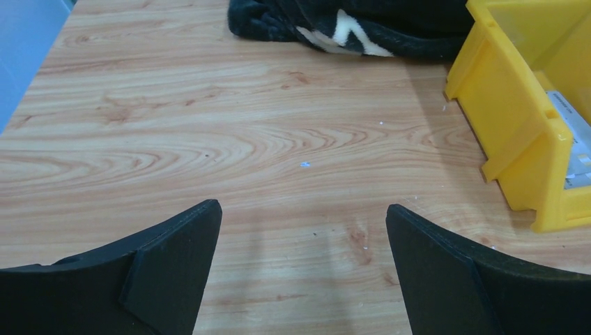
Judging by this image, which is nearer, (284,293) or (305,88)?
(284,293)

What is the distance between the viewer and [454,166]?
249 millimetres

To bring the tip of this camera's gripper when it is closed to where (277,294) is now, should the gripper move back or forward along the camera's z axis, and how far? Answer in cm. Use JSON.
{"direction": "forward", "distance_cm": 5.2}

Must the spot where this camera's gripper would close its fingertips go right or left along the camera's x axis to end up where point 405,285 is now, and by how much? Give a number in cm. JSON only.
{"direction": "right", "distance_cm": 4.3}

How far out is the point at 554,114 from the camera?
0.177 meters

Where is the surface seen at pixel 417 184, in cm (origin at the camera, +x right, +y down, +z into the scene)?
(9.4, 1.1, 24.2)

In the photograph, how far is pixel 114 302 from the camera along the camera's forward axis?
0.071m

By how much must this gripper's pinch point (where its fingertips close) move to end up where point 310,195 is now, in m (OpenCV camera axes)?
(0.008, 0.001, 0.090)

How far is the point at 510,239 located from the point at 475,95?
11.8 cm

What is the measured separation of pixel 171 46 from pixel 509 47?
1.072 ft

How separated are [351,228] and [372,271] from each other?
3.3 centimetres

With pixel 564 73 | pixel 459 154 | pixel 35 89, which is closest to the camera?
pixel 459 154

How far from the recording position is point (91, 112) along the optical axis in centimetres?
29.1

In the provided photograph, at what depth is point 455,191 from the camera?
0.778ft

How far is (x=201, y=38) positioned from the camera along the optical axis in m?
0.346

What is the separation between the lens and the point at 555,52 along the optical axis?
0.280 m

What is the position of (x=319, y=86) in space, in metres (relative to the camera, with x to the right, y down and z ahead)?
(0.019, -0.085, 0.302)

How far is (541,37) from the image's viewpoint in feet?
0.878

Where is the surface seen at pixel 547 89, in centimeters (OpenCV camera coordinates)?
(23.8, -7.8, 28.7)

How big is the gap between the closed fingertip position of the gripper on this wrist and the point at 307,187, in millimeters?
94

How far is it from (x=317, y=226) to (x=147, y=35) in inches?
12.01

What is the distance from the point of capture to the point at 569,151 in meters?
0.171

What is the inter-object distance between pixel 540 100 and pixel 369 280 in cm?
15.5

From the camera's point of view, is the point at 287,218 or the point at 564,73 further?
the point at 564,73

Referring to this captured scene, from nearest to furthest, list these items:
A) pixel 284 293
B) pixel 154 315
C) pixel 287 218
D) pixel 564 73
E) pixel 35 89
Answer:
pixel 154 315 → pixel 284 293 → pixel 287 218 → pixel 564 73 → pixel 35 89

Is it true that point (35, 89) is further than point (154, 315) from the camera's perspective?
Yes
